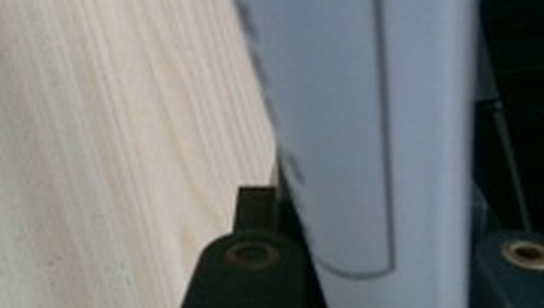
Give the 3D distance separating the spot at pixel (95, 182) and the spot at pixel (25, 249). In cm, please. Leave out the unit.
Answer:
3.6
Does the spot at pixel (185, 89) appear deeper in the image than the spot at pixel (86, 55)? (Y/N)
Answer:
Y.
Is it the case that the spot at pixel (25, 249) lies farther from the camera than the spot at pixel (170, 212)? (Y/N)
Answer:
N.
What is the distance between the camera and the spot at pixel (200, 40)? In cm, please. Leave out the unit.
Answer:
30.0
